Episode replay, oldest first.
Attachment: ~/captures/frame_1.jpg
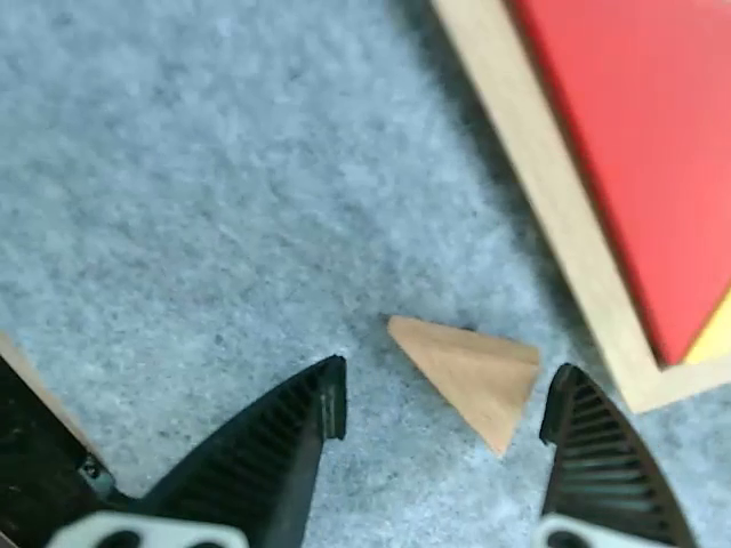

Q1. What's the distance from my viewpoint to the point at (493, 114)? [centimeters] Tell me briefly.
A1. 9.5 centimeters.

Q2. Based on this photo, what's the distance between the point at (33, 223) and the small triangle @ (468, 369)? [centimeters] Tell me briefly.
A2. I get 10.3 centimeters.

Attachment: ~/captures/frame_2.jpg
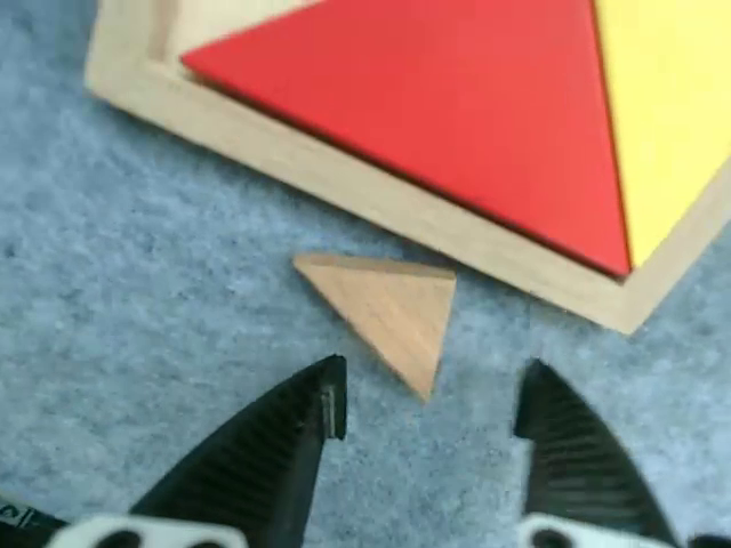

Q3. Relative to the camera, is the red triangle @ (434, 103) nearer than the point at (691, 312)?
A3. yes

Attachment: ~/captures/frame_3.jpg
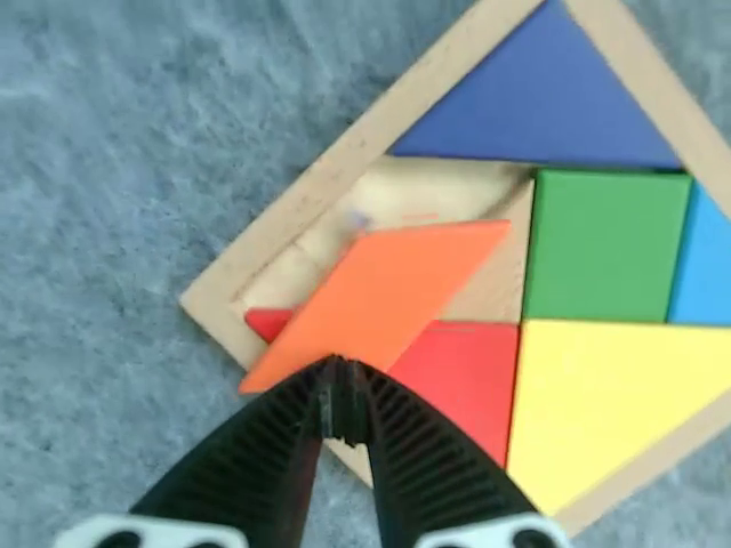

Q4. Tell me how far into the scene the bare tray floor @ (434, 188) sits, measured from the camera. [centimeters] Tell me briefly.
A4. 11.9 centimeters or so.

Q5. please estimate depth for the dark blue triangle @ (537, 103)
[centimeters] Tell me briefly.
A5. I'd say 11.3 centimeters.

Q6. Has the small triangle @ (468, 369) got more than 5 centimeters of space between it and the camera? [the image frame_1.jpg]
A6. yes

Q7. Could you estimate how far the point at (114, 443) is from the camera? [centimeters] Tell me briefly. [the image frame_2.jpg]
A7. 14.0 centimeters from the camera.

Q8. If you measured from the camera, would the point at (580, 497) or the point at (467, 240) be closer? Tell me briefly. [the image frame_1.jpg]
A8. It looks like the point at (580, 497) is nearer.

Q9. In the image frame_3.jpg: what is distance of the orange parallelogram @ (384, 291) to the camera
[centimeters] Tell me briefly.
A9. I'd estimate 12.3 centimeters.

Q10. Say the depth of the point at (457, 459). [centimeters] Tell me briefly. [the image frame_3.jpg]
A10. 9.2 centimeters from the camera.

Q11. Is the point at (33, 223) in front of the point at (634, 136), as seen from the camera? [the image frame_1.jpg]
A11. no

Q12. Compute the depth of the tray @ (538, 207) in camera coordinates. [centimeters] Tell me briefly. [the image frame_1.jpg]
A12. It's 10.3 centimeters away.

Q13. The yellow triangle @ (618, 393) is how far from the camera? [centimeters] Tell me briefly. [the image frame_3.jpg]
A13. The yellow triangle @ (618, 393) sits about 13.1 centimeters away.

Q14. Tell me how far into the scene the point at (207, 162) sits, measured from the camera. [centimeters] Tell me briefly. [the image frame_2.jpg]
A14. 10.5 centimeters or so.

